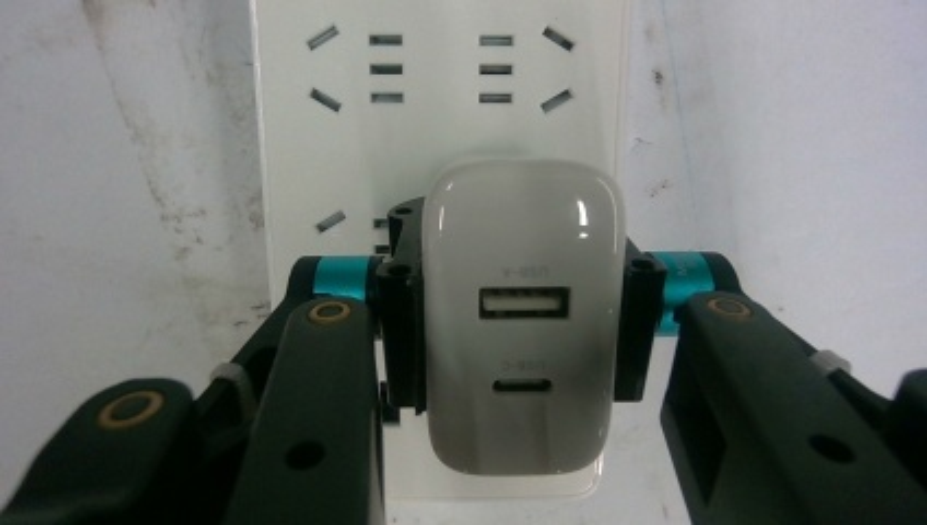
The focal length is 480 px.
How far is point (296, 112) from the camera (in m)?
0.11
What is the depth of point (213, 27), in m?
0.13
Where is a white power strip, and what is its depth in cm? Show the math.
Location: (409, 86)
Edge pixels: (263, 152), (615, 152)
Size in pixels = 615 - 263 = 352 px
True size: about 8.2 cm
Distance = focal length * true size / size in pixels = 480 * 8.2 / 352 = 11.2 cm
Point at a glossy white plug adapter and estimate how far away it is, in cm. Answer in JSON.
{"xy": [523, 222], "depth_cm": 8.1}
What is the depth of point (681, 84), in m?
0.14
